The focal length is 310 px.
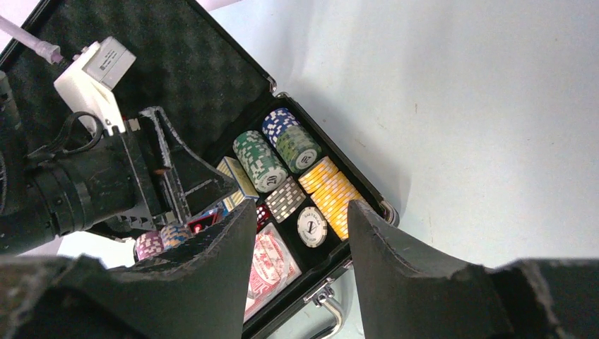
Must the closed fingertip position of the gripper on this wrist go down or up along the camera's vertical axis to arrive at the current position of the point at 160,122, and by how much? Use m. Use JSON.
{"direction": "up", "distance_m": 0.056}

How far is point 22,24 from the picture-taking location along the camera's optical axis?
0.251 metres

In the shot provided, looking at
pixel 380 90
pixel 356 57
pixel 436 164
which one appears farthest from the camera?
pixel 356 57

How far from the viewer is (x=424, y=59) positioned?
0.325 m

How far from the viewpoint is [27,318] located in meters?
0.032

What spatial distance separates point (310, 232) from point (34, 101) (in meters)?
0.292

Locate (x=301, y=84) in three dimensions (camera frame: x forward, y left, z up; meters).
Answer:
(0.403, 0.000, 0.113)

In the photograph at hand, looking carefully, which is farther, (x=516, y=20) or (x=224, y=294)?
(x=516, y=20)

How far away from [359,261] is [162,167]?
7.62 inches

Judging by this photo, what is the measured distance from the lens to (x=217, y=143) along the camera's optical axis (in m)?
0.382

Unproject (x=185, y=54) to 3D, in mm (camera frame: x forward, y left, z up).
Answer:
(313, 121, 119)

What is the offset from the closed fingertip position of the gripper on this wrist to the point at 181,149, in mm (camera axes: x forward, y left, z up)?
(116, 104, 36)

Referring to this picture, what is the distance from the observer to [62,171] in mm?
209

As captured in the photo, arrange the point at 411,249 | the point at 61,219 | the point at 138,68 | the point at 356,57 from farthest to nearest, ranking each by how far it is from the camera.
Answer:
1. the point at 356,57
2. the point at 138,68
3. the point at 61,219
4. the point at 411,249

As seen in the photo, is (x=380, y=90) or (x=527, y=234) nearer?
(x=527, y=234)

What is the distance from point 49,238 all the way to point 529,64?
407 millimetres

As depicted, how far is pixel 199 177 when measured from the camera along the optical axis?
0.281 meters

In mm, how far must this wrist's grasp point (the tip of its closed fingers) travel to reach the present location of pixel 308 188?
152

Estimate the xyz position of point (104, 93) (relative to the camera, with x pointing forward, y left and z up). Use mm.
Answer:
(226, 148, 57)

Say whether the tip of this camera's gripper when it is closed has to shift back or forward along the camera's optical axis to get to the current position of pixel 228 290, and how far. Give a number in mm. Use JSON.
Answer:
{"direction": "back", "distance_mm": 54}

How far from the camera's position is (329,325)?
278 mm

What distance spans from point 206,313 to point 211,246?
0.020m

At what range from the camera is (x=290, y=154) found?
0.314 meters

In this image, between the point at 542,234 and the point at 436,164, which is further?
the point at 436,164

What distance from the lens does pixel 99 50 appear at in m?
0.225

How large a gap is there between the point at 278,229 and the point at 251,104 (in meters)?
0.156

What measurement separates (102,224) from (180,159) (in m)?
0.212
